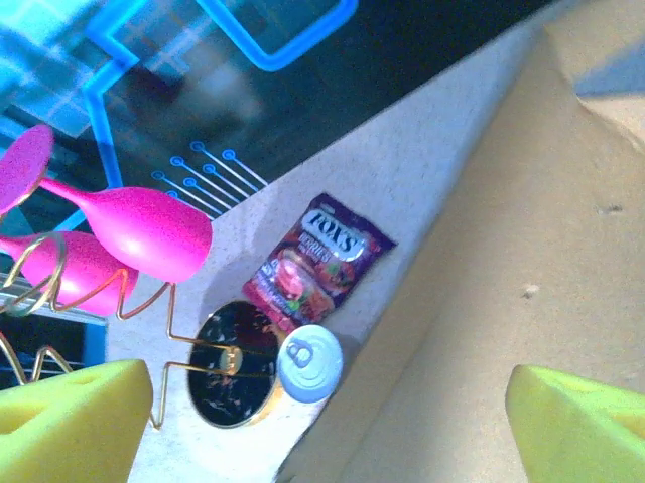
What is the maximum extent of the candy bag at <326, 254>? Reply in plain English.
Physically, the candy bag at <326, 254> is about 6.5 inches in length.
